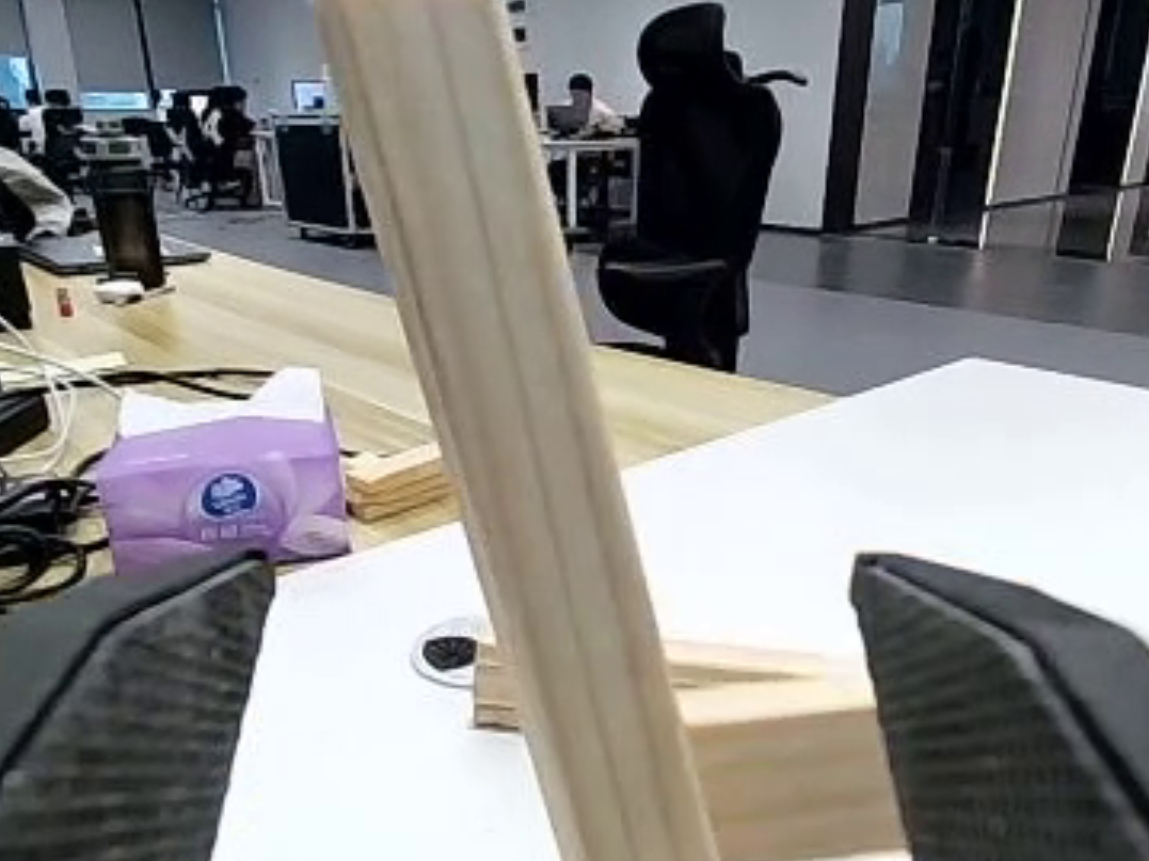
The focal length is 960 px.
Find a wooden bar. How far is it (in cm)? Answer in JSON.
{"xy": [424, 62], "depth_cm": 9.3}
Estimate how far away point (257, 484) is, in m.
0.495
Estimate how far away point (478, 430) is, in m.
0.094
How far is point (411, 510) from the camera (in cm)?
59.0
